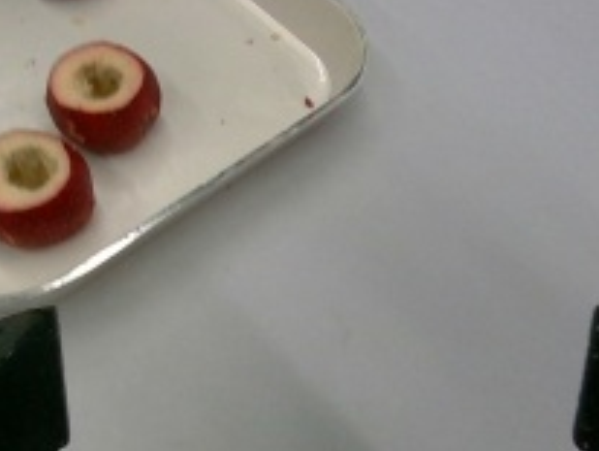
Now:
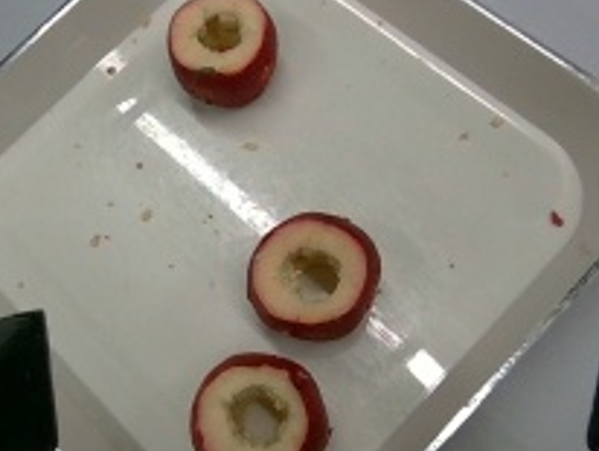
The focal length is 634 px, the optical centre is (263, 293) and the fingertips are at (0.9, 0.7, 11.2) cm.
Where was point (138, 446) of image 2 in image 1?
out of view
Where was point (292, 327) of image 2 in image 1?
[75, 120]
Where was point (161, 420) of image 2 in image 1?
out of view
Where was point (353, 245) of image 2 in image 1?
[135, 63]
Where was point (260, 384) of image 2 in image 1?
[37, 146]
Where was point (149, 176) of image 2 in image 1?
out of view
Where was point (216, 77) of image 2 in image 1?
out of view
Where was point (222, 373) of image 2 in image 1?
[6, 137]
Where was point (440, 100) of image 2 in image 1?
[236, 17]
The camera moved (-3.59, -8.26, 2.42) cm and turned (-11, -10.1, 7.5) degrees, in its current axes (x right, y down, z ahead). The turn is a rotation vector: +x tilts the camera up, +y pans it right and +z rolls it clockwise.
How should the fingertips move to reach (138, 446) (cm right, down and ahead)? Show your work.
Same point in image 1: out of view, so can't triangulate
Depth by eye ≈ 15.7 cm
Right of the camera = (x - centre x) · depth / focal length = (138 - 263) · 15.7 / 634 = -3.1 cm
Down from the camera = (y - centre y) · depth / focal length = (446 - 293) · 15.7 / 634 = 3.8 cm
Offset = (right, down, depth) - fingertips = (-3.1, 3.8, 15.7) - (0.9, 0.7, 11.2) = (-4.0, 3.1, 4.5) cm
Between the fingers? no
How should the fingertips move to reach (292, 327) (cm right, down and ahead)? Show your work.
Same point in image 1: (75, 120)
Lens distortion: small
Without the rotation = (75, 120) rotated by (11, 10.1, -7.5) degrees = (154, 11)
Shift in y = 11 - 327 = -316 px
Pixels from centre = 11 - 293 = -282 px
Depth = (focal length · move down - pixels from centre · move ahead) / shift = (634 · (-8.26) - (-282) · 2.42) / (-316) = (-5236.84 - (-682.44)) / (-316) = -4554.4 / (-316) = 14.4 cm
Right of the camera = (x - centre x) · depth / focal length = (292 - 263) · 14.4 / 634 = 0.7 cm
Down from the camera = (y - centre y) · depth / focal length = (327 - 293) · 14.4 / 634 = 0.8 cm
Offset = (right, down, depth) - fingertips = (0.7, 0.8, 14.4) - (0.9, 0.7, 11.2) = (-0.2, 0.1, 3.2) cm
Between the fingers? no
